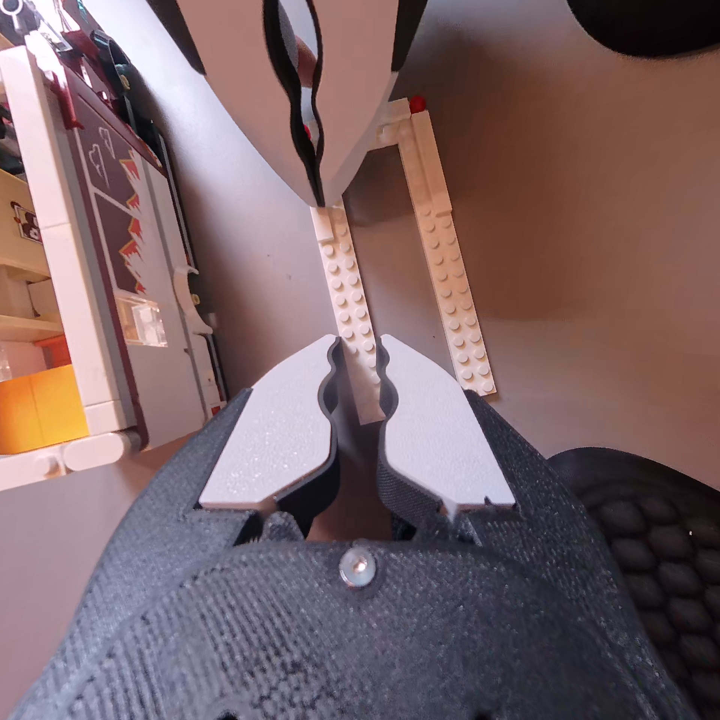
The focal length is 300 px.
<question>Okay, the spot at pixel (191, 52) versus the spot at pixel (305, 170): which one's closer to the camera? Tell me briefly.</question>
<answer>The spot at pixel (191, 52), by the look of it.</answer>
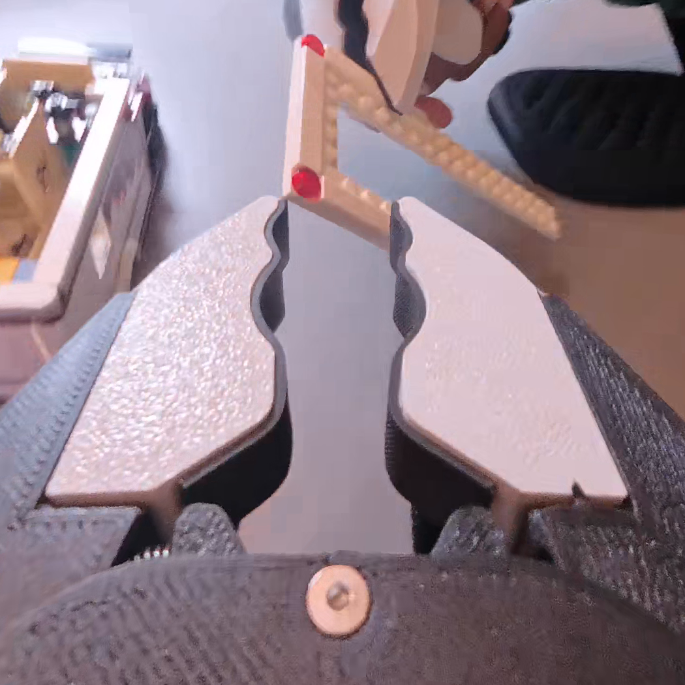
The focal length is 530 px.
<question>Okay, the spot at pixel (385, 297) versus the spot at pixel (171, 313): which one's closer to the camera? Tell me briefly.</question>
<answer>The spot at pixel (171, 313), by the look of it.</answer>
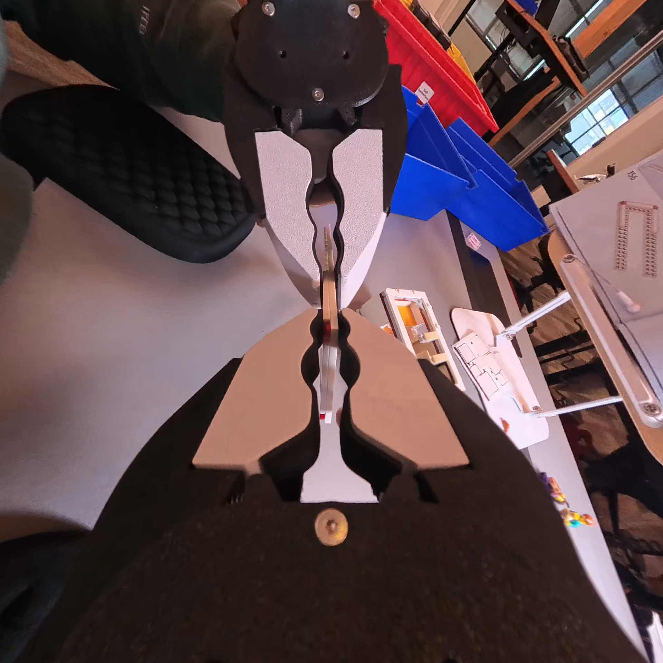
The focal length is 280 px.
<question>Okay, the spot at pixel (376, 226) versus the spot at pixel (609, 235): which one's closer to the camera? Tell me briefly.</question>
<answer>The spot at pixel (376, 226), by the look of it.</answer>
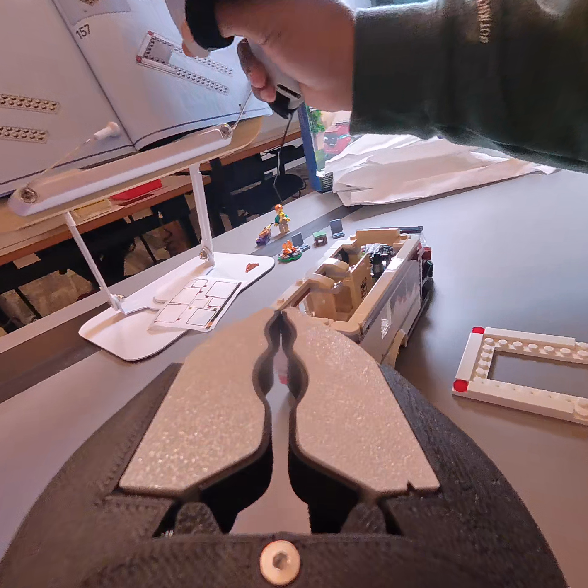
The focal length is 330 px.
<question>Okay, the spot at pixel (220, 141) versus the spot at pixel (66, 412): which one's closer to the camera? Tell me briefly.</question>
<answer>The spot at pixel (66, 412), by the look of it.</answer>
